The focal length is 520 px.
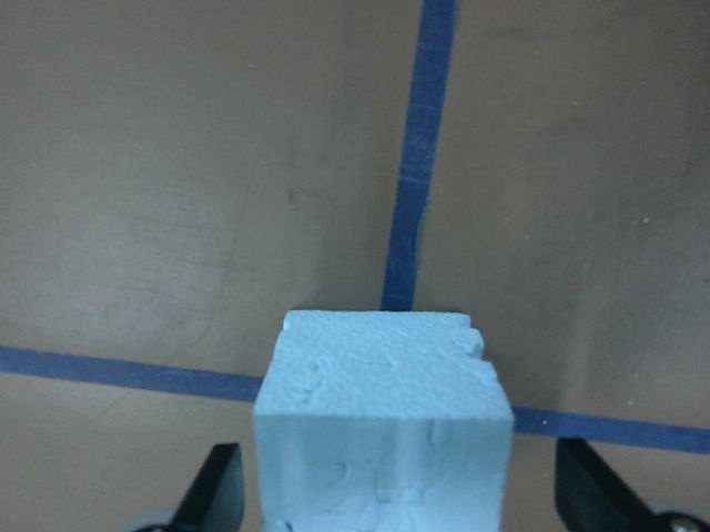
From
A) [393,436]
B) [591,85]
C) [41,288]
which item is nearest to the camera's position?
[393,436]

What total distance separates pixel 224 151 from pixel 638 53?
0.396 ft

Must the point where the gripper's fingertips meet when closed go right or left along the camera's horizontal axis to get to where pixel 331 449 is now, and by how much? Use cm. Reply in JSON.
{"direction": "left", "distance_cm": 1.7}

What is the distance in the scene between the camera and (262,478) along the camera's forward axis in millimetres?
115

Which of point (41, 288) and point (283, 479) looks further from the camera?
point (41, 288)

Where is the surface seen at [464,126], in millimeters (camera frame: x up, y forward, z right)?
(40, 150, 31)

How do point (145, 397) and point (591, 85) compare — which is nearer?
point (591, 85)

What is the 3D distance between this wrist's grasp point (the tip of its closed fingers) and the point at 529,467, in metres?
0.055

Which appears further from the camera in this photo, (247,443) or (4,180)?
(247,443)

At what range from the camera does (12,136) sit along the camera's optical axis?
154mm

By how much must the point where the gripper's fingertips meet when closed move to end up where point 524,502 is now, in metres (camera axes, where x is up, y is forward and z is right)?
(-0.028, 0.026, 0.048)

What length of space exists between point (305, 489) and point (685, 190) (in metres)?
0.137

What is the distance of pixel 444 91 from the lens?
14.7cm

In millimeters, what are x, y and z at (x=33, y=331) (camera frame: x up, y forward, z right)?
(-22, 172, -108)

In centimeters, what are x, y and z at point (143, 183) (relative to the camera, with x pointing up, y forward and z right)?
(2.5, 15.7, -6.5)

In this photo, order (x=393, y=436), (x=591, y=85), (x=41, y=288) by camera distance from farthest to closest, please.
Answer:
(x=41, y=288) → (x=591, y=85) → (x=393, y=436)

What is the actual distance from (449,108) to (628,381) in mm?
108

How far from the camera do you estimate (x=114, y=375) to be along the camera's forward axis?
17.6 centimetres

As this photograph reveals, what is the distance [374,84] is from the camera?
14.7cm

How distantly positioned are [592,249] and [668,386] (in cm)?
5.6

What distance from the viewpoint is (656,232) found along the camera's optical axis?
157 mm

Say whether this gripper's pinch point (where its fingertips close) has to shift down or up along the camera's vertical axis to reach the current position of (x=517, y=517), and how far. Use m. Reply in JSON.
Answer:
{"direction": "down", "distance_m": 0.034}

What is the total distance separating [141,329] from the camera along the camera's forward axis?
171mm

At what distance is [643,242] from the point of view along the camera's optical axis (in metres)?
0.158

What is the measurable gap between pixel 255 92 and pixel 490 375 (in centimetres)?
10.1

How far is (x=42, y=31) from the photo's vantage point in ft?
0.477

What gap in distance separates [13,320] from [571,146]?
0.610 ft
